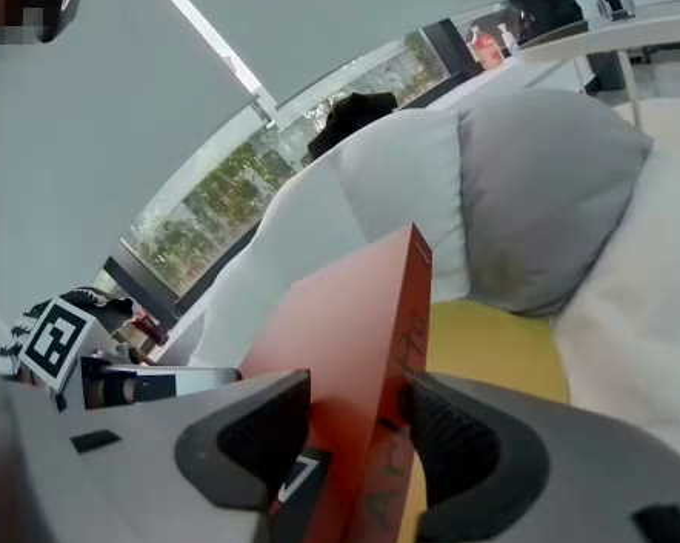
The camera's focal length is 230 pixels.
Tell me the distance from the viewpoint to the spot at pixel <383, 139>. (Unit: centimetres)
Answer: Estimated at 35.2 cm.
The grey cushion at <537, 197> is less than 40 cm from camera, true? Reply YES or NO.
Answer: YES
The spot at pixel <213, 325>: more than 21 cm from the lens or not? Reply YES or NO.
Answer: YES
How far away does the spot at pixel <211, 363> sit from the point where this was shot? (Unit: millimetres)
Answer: I'd estimate 428 mm.
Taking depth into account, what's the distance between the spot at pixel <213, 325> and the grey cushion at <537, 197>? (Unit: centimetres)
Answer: That's roughly 57.7 cm.
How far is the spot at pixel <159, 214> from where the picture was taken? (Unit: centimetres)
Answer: Depth: 80.8 cm.
